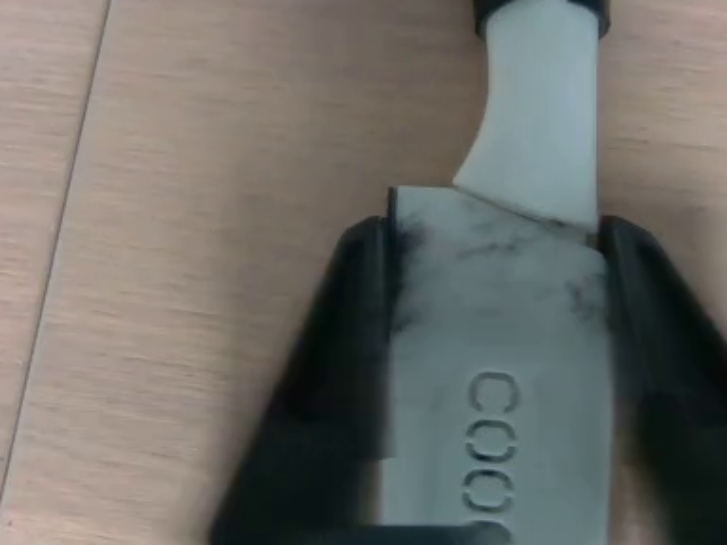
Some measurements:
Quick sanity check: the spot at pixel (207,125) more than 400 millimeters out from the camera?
No
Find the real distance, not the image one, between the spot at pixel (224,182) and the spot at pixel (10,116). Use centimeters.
About 6.1 centimeters
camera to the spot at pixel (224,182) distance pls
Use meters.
About 0.162 meters
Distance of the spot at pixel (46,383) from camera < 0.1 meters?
No
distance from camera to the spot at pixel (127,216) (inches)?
About 6.5 inches
